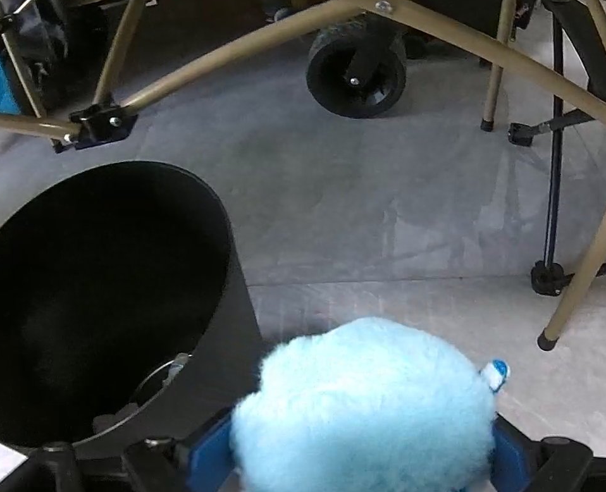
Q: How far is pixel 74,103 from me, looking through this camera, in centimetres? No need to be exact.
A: Close to 99 centimetres.
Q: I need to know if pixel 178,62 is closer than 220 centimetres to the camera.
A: yes
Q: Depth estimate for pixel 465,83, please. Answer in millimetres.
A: Maybe 880 millimetres.
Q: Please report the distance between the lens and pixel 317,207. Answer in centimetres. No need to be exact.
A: I'd estimate 68 centimetres.
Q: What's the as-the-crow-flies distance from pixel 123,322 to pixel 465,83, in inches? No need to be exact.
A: I'd say 31 inches.
